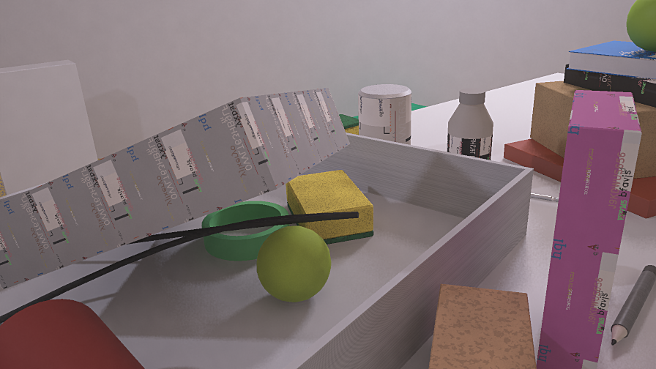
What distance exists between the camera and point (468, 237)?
0.42 m

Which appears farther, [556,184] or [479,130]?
[556,184]

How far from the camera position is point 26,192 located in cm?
37.6

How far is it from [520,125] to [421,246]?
0.47 m

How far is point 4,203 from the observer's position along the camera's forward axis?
0.38 metres

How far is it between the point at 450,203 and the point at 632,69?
0.28 metres

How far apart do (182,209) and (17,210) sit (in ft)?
0.45

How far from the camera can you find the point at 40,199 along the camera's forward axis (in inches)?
14.73

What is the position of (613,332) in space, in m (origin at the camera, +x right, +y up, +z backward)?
(0.213, -0.111, -0.389)

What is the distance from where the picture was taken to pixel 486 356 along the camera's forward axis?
307 millimetres

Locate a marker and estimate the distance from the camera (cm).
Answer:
(633,304), 41.2 cm

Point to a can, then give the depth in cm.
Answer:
(385, 113), 69.7 cm

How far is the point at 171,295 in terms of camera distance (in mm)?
471

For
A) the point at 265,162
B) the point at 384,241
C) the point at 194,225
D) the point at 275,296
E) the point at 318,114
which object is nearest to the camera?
the point at 265,162

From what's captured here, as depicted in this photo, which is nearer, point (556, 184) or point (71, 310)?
point (71, 310)

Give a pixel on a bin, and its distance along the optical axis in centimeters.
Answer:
(168, 181), 34.5 centimeters

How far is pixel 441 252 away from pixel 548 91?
426 mm

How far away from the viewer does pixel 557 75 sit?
127.4 cm

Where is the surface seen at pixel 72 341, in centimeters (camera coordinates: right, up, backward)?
(-14.7, -9.1, -30.0)

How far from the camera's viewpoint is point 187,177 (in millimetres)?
340
